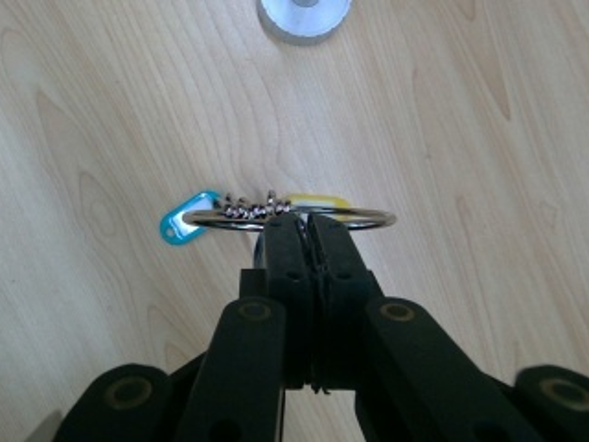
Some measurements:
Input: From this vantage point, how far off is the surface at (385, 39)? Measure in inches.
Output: 10.5 in
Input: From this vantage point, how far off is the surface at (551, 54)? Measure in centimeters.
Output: 28.5 cm
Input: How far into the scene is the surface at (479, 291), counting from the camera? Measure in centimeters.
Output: 29.3 cm
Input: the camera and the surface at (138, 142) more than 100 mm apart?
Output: Yes
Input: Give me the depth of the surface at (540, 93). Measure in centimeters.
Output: 28.6 cm
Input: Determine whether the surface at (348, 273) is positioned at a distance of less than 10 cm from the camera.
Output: Yes
